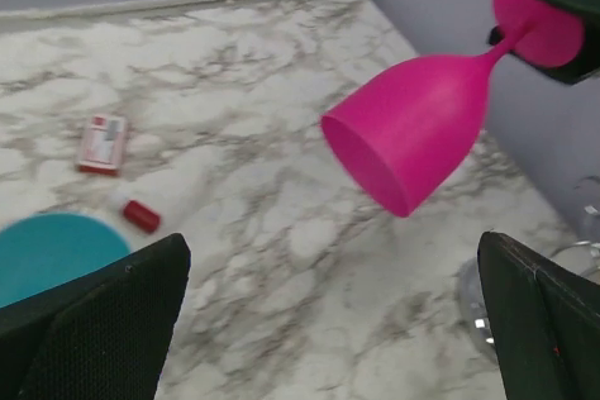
(1) After a 40 centimeters push forward along its pointing axis, is the end effector still shy of the red-and-white box located at (106, 131)?
Solution: no
(2) Does the small red bottle located at (134, 213) lie closer than 16 centimeters to the tips of the claw?
Solution: no
(3) Gripper needs to go left or right to reach the red-and-white box located at (106, 131)?
Solution: Left, judging by the image.
